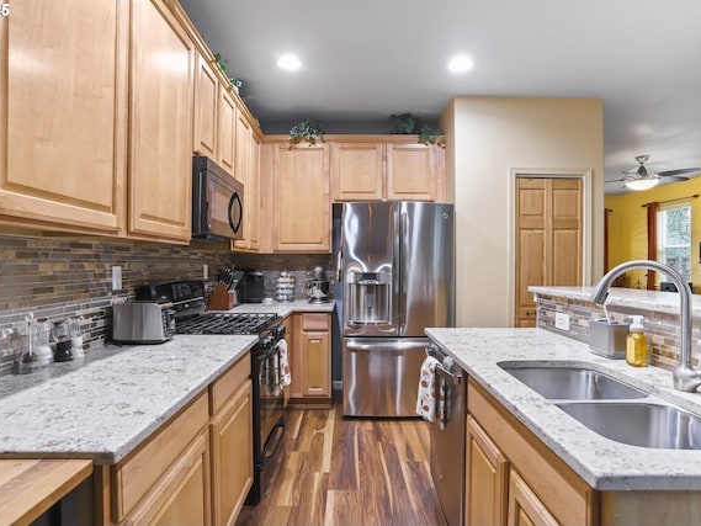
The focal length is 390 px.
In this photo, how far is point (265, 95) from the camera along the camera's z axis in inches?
133

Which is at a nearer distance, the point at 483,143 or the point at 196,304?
the point at 196,304

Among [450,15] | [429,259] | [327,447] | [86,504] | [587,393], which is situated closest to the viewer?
[86,504]

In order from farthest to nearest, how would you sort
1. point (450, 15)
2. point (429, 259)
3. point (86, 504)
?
point (429, 259) → point (450, 15) → point (86, 504)

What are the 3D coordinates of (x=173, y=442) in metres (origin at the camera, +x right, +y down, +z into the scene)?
(-0.49, 0.50, 1.09)

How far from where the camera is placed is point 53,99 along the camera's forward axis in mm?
1036

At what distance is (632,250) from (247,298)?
7.51 meters

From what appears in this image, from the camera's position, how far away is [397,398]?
3.18 metres

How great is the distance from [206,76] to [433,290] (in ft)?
7.14

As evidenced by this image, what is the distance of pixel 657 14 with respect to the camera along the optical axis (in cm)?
223

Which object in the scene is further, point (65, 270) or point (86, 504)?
point (65, 270)

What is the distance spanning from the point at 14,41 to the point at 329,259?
3209mm

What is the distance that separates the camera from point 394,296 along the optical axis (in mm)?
3172

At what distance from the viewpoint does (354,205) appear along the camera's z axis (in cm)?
319

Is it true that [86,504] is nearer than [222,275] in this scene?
Yes

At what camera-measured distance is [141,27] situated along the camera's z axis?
146 cm

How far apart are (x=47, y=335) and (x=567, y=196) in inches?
142

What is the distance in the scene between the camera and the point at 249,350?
1931 millimetres

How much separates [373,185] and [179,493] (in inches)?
116

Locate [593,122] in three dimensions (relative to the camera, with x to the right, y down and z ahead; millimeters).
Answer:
(2054, -1189, 3346)

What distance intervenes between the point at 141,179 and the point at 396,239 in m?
2.07

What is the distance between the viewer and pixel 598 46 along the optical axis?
8.39ft

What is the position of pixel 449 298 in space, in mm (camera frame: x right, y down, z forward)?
(803, 291, 3217)
